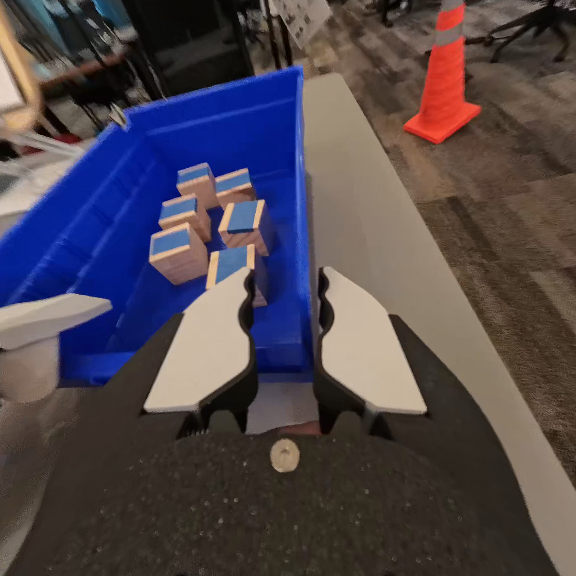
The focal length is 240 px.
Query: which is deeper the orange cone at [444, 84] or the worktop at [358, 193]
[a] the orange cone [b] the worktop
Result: [a] the orange cone
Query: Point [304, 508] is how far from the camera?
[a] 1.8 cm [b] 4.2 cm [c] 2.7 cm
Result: [b] 4.2 cm
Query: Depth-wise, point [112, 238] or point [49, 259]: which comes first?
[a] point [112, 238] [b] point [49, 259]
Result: [b] point [49, 259]
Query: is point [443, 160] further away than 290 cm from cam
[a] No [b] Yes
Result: [a] No
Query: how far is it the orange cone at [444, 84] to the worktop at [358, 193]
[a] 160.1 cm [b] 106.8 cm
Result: [a] 160.1 cm
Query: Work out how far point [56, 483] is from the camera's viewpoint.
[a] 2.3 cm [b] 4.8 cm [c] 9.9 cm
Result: [b] 4.8 cm
